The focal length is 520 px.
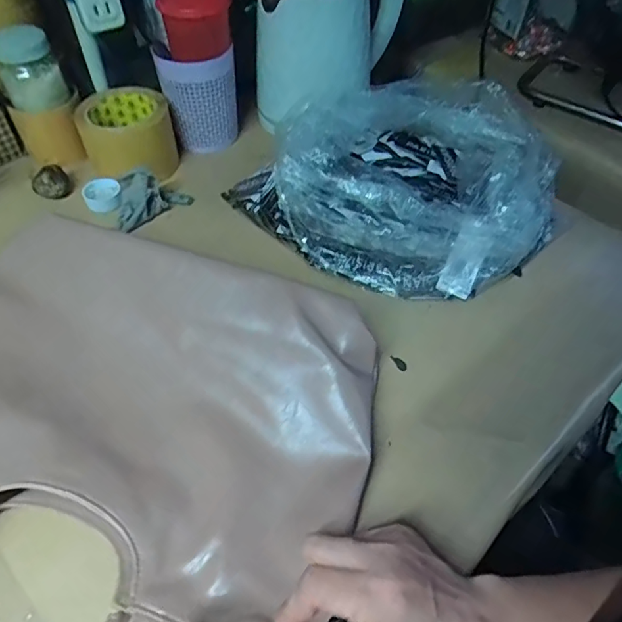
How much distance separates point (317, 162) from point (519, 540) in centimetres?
45.3

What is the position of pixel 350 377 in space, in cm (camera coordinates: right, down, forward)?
(3.0, 5.1, 40.2)

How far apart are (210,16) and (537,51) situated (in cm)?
60.3

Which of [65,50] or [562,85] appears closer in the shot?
[65,50]

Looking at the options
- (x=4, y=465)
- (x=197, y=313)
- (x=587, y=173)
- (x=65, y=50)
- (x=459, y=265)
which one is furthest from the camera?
(x=587, y=173)

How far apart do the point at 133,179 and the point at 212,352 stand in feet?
0.819

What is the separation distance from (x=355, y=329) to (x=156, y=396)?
16.5 centimetres

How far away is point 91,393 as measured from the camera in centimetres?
39.1

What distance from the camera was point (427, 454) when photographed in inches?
16.03

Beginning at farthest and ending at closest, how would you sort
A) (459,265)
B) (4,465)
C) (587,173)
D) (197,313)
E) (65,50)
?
(587,173), (65,50), (459,265), (197,313), (4,465)

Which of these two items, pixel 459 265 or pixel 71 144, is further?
pixel 71 144

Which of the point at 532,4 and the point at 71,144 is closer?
the point at 71,144

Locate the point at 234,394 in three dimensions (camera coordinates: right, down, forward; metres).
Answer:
(-0.059, 0.065, 0.402)

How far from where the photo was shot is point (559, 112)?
773 millimetres

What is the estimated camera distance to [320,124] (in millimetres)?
473

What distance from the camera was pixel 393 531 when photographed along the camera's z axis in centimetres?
31.4

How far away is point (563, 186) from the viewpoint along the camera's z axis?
76.2 cm

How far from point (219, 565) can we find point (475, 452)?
0.207 m

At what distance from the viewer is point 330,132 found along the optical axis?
1.575 feet

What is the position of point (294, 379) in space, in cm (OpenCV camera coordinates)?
(-1.2, 5.2, 39.7)

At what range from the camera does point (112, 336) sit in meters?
0.416

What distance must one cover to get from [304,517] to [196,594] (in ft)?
0.269

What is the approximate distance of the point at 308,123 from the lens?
18.33 inches
